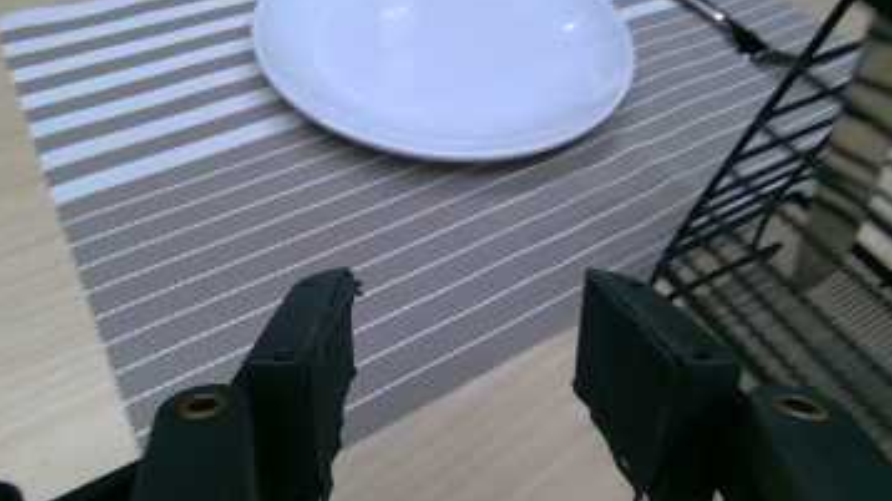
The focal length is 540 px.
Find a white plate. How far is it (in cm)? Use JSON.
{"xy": [447, 73], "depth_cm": 28.5}
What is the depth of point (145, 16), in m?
0.304
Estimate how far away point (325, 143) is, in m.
0.257
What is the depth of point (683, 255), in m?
0.217
